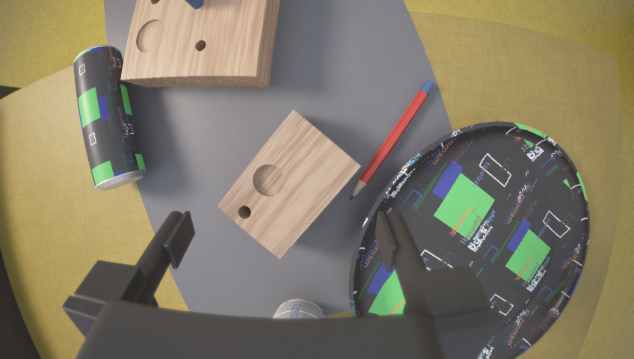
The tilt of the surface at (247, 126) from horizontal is 0 degrees.
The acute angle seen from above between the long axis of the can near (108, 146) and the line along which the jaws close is 73 degrees.
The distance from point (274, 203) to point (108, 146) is 15.2 cm.
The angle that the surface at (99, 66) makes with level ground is 44 degrees.
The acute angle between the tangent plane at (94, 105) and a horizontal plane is 23 degrees.
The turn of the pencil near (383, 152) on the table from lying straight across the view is 55 degrees.
